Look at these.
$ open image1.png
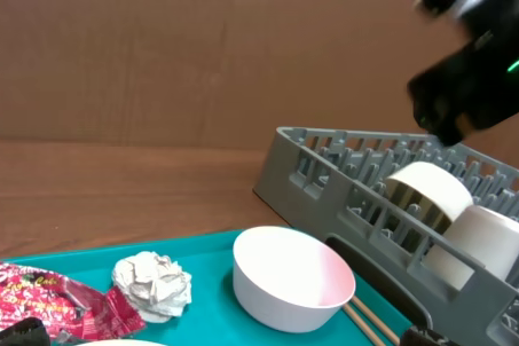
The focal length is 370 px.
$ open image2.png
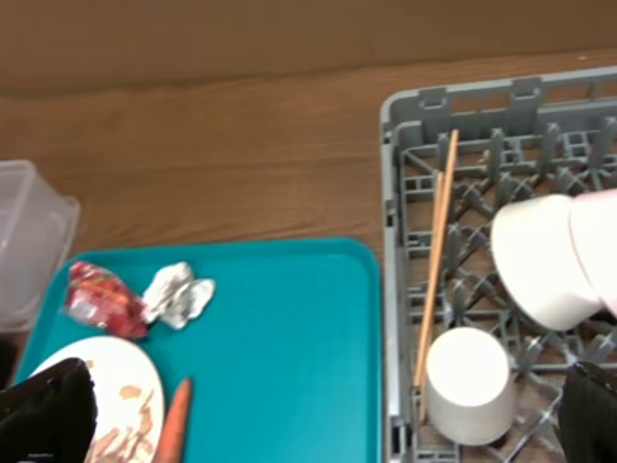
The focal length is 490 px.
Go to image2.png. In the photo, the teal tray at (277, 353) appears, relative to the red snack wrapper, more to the right.
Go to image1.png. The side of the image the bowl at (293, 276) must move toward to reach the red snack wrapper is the left.
